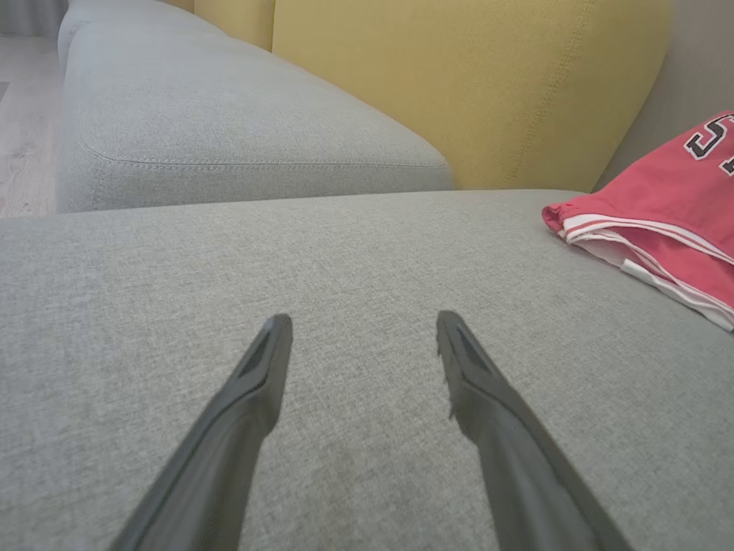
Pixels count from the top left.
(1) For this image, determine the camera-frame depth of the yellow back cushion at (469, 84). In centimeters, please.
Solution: 66.4
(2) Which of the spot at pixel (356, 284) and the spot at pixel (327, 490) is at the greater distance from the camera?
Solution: spot at pixel (356, 284)
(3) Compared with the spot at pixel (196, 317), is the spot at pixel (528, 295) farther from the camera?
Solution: yep
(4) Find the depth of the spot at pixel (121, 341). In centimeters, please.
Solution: 13.6
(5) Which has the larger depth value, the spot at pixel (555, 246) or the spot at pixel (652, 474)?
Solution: spot at pixel (555, 246)
